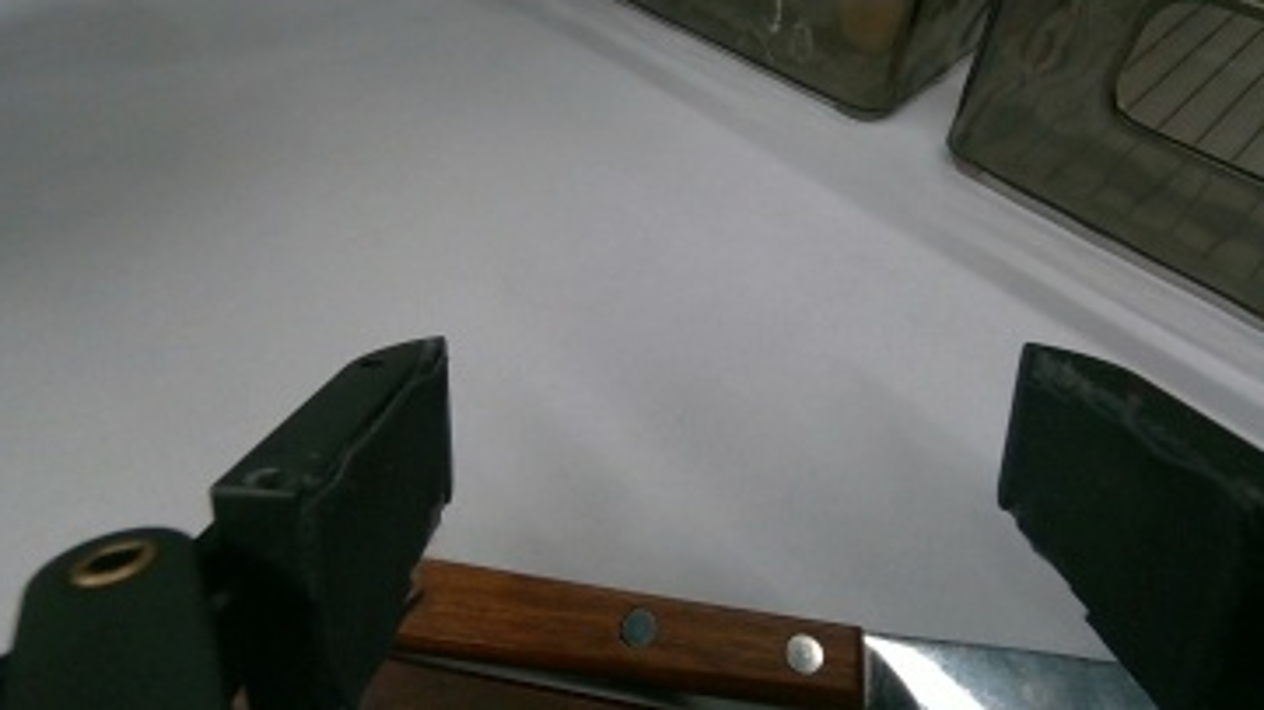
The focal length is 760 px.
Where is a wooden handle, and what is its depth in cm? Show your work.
Pixel: (505, 617)
Endpoints: (628, 680), (640, 597)
Size in the image = sqrt((640 - 628)**2 + (680 - 597)**2) = 84 px
True size ~ 1.3 cm
Depth = focal length * true size / size in the image = 760 * 1.3 / 84 = 11.8 cm
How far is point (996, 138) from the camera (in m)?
0.196
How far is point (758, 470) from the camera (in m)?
0.152
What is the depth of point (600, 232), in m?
0.198
